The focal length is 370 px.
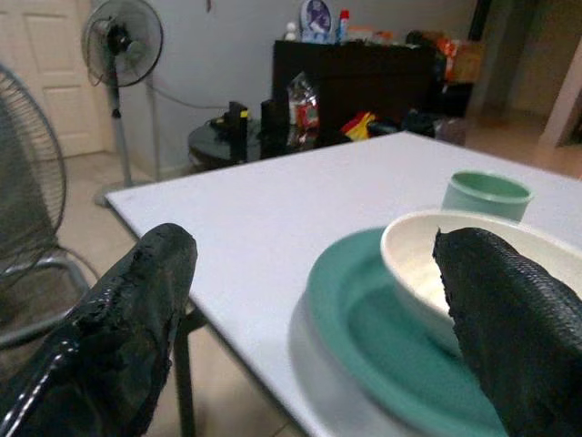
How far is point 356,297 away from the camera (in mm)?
300

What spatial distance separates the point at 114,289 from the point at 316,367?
8.62 inches

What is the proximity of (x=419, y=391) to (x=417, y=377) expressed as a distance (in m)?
0.011

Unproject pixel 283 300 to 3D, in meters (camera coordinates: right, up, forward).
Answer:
(-0.006, -0.073, 0.321)

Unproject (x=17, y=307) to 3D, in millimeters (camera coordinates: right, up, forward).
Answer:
(-480, -159, 650)

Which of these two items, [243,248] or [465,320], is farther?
[243,248]

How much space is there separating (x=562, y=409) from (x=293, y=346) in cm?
22.8

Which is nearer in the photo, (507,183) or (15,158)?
(507,183)

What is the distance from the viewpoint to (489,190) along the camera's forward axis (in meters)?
0.382

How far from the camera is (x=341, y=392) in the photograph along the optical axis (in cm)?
24.1

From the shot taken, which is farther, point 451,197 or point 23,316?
point 23,316

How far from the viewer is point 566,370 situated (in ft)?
0.194

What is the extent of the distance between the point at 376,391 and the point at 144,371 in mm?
179

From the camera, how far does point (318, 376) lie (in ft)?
0.827

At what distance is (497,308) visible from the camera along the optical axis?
72mm

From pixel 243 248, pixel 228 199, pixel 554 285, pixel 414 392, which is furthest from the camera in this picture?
pixel 228 199

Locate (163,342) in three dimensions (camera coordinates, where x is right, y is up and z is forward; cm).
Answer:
(-2.7, -2.7, 7.8)

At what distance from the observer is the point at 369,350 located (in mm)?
258

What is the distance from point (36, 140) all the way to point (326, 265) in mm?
528

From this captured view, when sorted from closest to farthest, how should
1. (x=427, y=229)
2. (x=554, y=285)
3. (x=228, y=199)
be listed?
(x=554, y=285), (x=427, y=229), (x=228, y=199)

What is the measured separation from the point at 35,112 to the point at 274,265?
19.84 inches

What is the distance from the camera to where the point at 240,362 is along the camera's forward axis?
27.0 centimetres

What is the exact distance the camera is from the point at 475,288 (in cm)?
8.0
